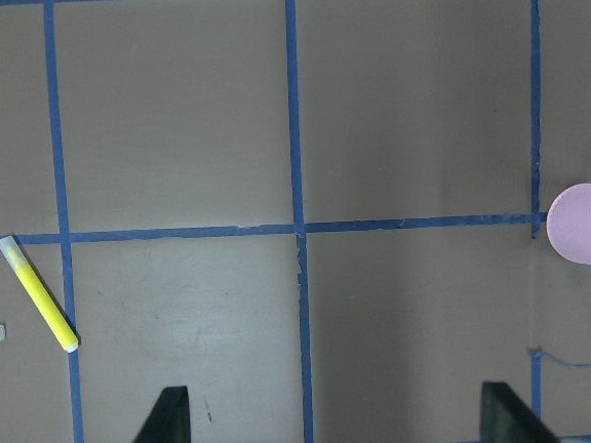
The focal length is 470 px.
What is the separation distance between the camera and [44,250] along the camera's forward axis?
1.599ft

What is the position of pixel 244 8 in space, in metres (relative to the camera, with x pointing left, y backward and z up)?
(0.050, -0.471, 0.212)

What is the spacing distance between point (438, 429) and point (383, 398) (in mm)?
68

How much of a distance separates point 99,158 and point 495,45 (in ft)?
1.361

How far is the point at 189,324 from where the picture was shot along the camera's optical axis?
19.42 inches

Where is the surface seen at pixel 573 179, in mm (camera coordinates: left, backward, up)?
(-285, -485, 43)

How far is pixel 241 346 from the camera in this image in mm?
495

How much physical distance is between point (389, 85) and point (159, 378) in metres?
0.384

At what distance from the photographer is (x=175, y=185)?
1.585 feet

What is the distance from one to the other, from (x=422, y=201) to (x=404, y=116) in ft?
0.289

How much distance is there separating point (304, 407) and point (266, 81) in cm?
34.0

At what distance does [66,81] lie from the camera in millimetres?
475

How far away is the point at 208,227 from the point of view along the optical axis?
1.595 ft

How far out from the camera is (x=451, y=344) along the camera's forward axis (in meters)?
0.496

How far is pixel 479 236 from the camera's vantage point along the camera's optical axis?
488mm

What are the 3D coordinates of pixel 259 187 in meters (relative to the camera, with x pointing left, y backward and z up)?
(0.037, -0.483, 0.035)

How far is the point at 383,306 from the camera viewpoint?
49.3 cm

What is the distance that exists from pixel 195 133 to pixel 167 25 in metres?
0.110
